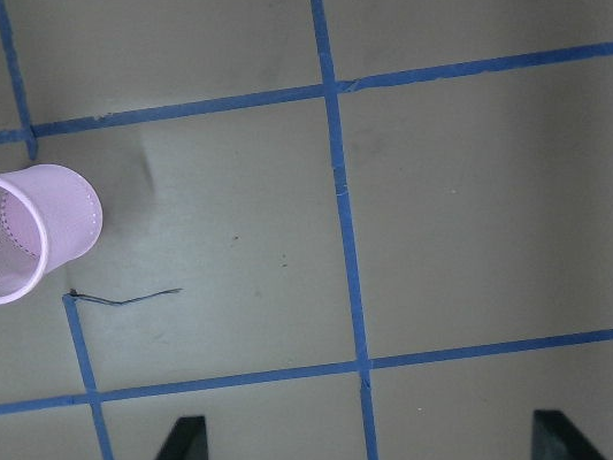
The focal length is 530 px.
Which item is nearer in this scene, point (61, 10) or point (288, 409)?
point (61, 10)

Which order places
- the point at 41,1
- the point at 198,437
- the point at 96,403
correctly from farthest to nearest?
1. the point at 96,403
2. the point at 41,1
3. the point at 198,437

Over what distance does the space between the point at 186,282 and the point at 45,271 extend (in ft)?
0.402

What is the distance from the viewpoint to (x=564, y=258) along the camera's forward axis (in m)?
0.447

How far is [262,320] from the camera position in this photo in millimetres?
470

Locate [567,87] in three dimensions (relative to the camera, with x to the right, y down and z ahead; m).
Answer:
(0.207, -0.113, 0.417)

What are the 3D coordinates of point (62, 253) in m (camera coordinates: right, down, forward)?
(-0.174, 0.017, 0.389)

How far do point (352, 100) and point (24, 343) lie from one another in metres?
0.356

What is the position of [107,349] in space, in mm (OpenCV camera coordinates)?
(-177, 106, 482)

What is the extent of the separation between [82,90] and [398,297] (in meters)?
0.310

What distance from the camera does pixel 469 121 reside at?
0.426 meters

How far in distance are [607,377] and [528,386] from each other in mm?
71

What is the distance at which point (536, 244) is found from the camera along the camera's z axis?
445mm

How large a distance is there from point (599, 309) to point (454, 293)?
128 millimetres

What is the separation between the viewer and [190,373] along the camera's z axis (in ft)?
1.589

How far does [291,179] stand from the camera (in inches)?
17.41

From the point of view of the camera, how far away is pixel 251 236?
1.489 feet

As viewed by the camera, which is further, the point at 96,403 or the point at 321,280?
the point at 96,403

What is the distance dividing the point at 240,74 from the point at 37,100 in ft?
0.541

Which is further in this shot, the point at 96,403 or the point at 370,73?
the point at 96,403

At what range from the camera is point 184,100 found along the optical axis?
0.432 m

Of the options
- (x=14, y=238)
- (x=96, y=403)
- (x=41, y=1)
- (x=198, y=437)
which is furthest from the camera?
(x=96, y=403)

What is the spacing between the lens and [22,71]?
432mm
